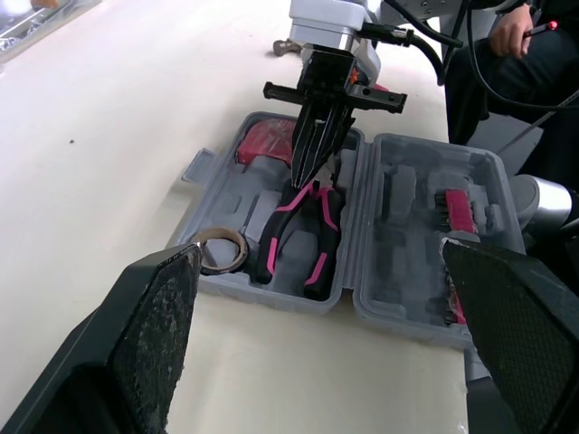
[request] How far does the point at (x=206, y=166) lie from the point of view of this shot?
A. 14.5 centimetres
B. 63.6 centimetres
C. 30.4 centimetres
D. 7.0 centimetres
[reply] C
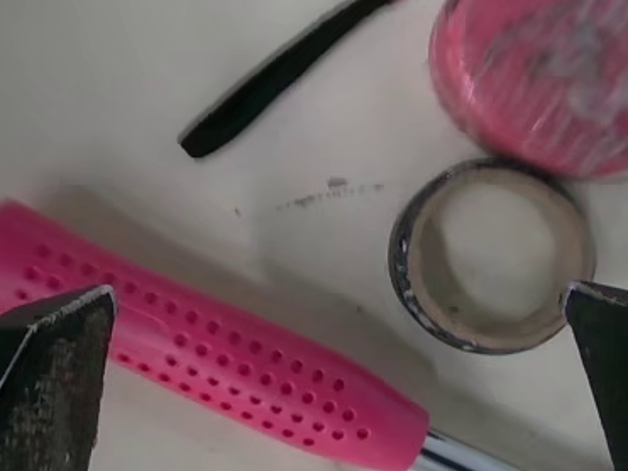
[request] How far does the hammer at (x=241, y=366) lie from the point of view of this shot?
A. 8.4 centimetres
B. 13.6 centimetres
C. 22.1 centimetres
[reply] B
